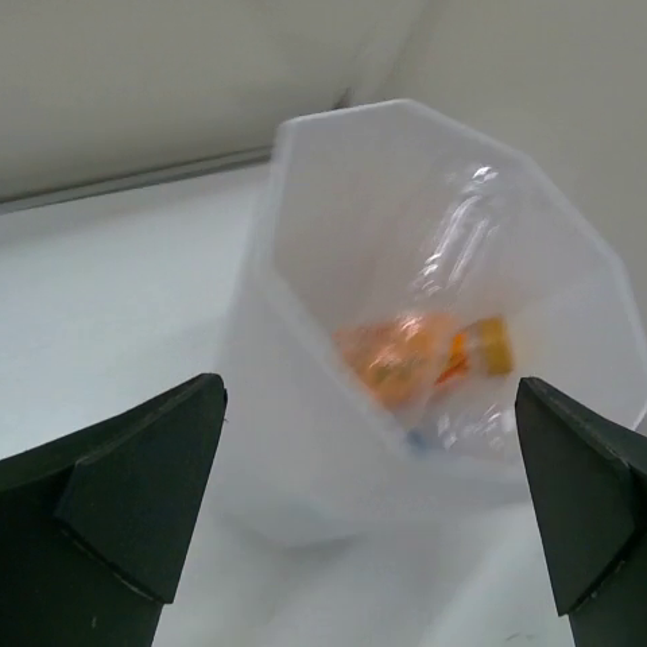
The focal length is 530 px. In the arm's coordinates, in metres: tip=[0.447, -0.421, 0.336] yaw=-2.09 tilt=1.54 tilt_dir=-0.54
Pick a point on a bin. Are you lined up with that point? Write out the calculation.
Bin: pixel (295, 432)
Spot straight below the gripper: (166, 588)
Error right in the picture ≈ 0.019 m
Error up in the picture ≈ 0.043 m
Picture right, in the arm's axes = (cos(yaw), sin(yaw)) = (cos(-2.09), sin(-2.09)) = (-0.496, -0.868)
Picture up, in the arm's axes = (-sin(yaw), cos(yaw)) = (0.868, -0.496)
Move = error right × picture right + error up × picture up = 0.019 × (-0.496, -0.868) + 0.043 × (0.868, -0.496) = (0.028, -0.038) m
Goal = tip + move = (0.447, -0.421) + (0.028, -0.038) = (0.475, -0.459) m
Distance to move = √(0.028² + (-0.038)²) = 0.047 m
Lined up (within 0.02 m)? 0.047 ≥ 0.02, so no
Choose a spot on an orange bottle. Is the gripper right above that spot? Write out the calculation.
Orange bottle: pixel (399, 353)
Spot straight below the gripper: (166, 588)
Error right in the picture ≈ 0.088 m
Error up in the picture ≈ 0.122 m
Picture right, in the arm's axes = (cos(yaw), sin(yaw)) = (cos(-2.09), sin(-2.09)) = (-0.496, -0.868)
Picture up, in the arm's axes = (-sin(yaw), cos(yaw)) = (0.868, -0.496)
Move = error right × picture right + error up × picture up = 0.088 × (-0.496, -0.868) + 0.122 × (0.868, -0.496) = (0.062, -0.137) m
Goal = tip + move = (0.447, -0.421) + (0.062, -0.137) = (0.509, -0.558) m
Distance to move = √(0.062² + (-0.137)²) = 0.150 m
Lined up (within 0.02 m)? 0.150 ≥ 0.02, so no
